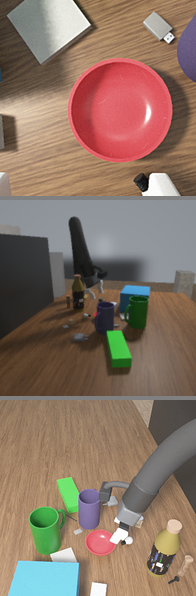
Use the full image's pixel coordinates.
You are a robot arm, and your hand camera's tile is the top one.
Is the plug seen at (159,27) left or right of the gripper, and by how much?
6.1 centimetres to the right
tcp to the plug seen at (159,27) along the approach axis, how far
Approx. 11.7 centimetres
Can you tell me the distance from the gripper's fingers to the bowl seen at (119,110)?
Approx. 10.5 centimetres
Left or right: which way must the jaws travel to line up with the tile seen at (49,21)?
Left
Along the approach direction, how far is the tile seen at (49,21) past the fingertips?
Approx. 13.1 centimetres
